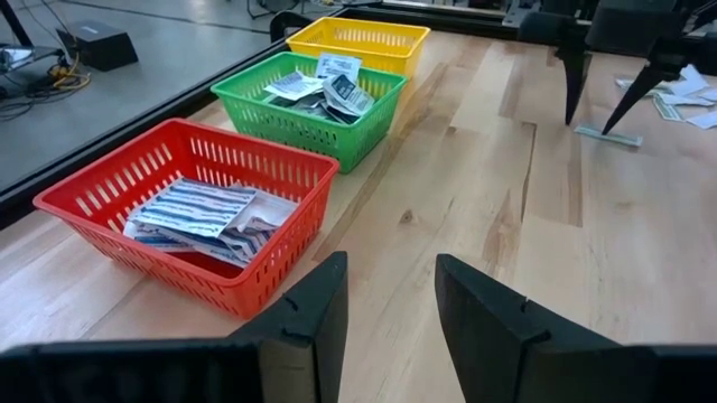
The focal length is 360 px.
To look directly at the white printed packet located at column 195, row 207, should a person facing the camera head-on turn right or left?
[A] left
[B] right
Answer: [B] right
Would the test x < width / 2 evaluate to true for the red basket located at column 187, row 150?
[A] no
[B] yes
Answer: [B] yes
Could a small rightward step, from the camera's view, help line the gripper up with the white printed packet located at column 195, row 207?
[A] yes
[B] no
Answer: [B] no
